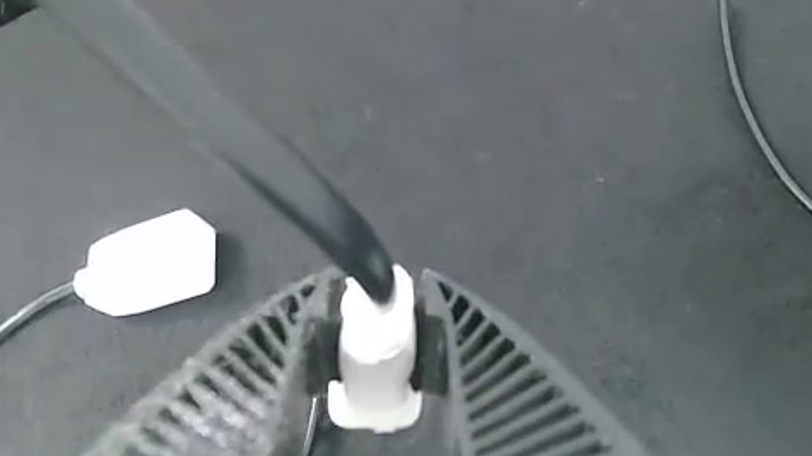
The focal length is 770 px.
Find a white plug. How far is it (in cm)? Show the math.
Position in the image: (376, 359)
Opposite edges: (339, 348), (416, 348)
Size in pixels = 416 - 339 = 77 px
Real size ≈ 1.2 cm
Depth = focal length × real size / size in pixels = 770 × 1.2 / 77 = 12.0 cm
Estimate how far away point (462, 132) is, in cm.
30.0
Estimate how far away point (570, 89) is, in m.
0.296
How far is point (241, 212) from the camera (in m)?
0.311
